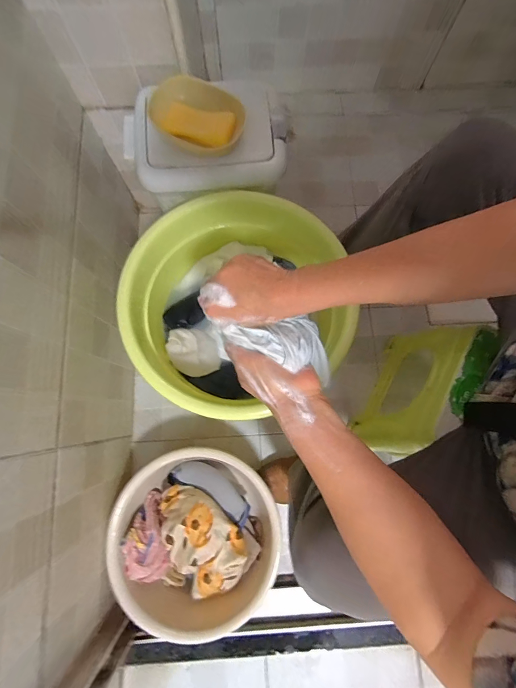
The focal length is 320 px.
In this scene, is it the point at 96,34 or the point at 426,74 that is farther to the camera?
the point at 426,74

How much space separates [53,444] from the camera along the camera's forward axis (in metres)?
0.452

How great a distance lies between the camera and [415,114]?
93.6cm

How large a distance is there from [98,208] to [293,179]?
50.4cm

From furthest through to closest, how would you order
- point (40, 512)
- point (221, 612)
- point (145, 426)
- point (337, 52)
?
1. point (337, 52)
2. point (145, 426)
3. point (221, 612)
4. point (40, 512)

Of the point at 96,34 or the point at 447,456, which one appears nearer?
the point at 447,456

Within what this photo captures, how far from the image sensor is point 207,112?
0.503 meters

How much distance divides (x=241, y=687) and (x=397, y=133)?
137.5cm

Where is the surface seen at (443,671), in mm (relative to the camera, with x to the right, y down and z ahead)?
(133, 236, 230)

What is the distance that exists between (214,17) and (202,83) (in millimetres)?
479

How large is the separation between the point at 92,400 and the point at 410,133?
1.084 meters

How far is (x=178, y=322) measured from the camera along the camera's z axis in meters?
0.606

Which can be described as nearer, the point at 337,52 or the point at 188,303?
the point at 188,303

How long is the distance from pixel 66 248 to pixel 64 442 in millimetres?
301

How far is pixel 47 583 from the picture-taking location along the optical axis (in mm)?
432

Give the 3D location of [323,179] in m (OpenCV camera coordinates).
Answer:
(0.179, -0.452, 0.877)

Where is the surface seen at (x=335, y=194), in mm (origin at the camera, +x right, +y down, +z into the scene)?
(214, -412, 883)

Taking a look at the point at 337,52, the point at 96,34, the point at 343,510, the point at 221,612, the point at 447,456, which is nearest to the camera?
the point at 343,510

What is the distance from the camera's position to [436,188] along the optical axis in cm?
47.2

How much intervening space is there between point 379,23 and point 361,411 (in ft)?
3.206

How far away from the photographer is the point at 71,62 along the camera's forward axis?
516 millimetres

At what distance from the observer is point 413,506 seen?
11.08 inches

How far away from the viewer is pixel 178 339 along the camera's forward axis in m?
0.584
